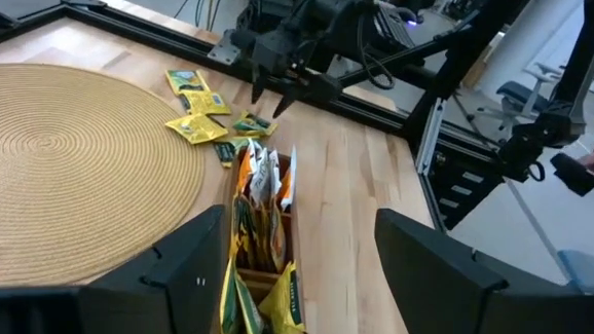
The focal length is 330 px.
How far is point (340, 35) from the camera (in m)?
0.415
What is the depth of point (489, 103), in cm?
357.5
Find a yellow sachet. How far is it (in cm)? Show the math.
Pixel: (200, 102)
Edges: (182, 102), (225, 102)
Apparent size = 225 - 182 = 43 px
Physical size ≈ 7.2 cm
Distance from the camera = focal length * physical size / apparent size = 330 * 7.2 / 43 = 55.3 cm
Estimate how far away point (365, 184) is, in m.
0.538
